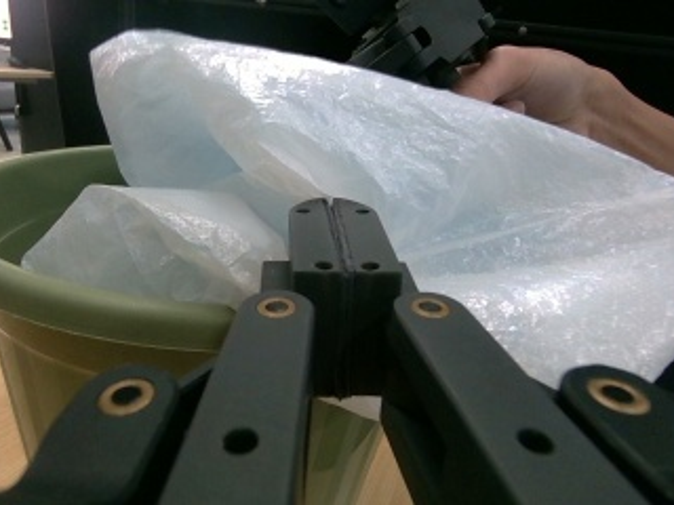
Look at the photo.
1. how far is it pixel <302, 283> to the green bin at <13, 285>
8 cm.
2. How far is pixel <285, 150> from where the picture was taken?
15 cm.
3. For this photo, is pixel <375, 293> or pixel <422, 139> closer to the camera?
Pixel <375, 293>.
4. How far from the camera would you say the green bin at <13, 285> is?
11 cm.
5. Camera-to-pixel <304, 144> range?
15 cm.
